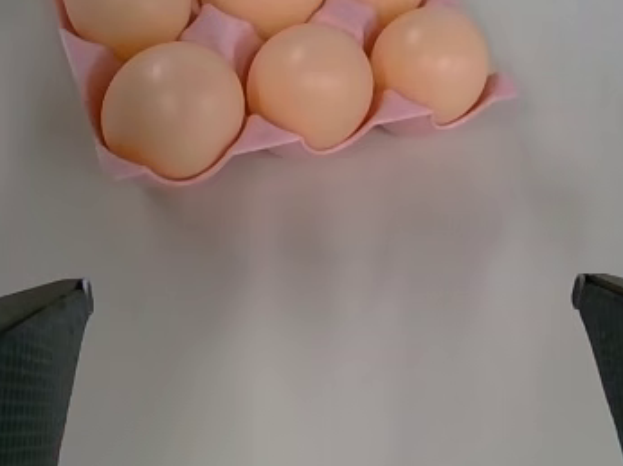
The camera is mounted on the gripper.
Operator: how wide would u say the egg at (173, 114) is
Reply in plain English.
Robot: Close to 3.6 centimeters.
